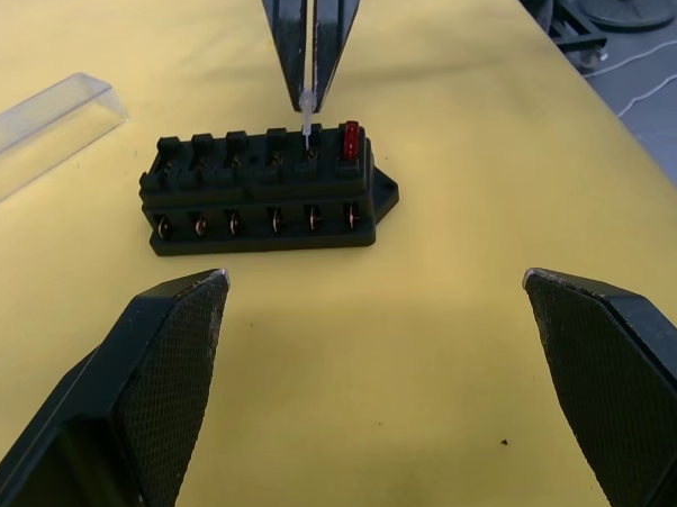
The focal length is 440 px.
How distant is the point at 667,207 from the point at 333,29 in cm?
14.0

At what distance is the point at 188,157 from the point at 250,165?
1.09 inches

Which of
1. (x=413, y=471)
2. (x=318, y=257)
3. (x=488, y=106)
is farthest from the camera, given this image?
(x=488, y=106)

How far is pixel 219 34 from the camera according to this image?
30.3 cm

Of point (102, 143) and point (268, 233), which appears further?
point (102, 143)

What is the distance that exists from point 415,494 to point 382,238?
0.089 meters

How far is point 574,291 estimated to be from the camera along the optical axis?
3.23 inches

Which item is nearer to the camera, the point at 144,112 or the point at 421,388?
the point at 421,388

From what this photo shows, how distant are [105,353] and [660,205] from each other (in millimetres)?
191

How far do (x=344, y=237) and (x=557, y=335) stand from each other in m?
0.091

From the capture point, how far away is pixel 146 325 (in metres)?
0.068

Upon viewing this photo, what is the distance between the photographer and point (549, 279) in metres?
0.091

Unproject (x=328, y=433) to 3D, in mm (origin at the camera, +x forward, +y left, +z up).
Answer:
(122, 3, -49)

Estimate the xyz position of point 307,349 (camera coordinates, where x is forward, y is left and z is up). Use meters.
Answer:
(0.140, 0.010, -0.030)

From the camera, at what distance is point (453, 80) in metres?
0.236

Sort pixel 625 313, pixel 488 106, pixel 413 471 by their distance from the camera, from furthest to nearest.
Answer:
1. pixel 488 106
2. pixel 413 471
3. pixel 625 313

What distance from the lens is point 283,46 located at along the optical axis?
14.9 centimetres

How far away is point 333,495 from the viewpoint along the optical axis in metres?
0.111

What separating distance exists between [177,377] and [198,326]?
1.3 cm

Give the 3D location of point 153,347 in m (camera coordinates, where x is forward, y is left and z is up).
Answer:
(0.065, 0.027, -0.014)

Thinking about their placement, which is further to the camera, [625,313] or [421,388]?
[421,388]

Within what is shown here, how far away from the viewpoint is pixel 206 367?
0.088 meters

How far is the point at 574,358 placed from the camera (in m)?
0.083
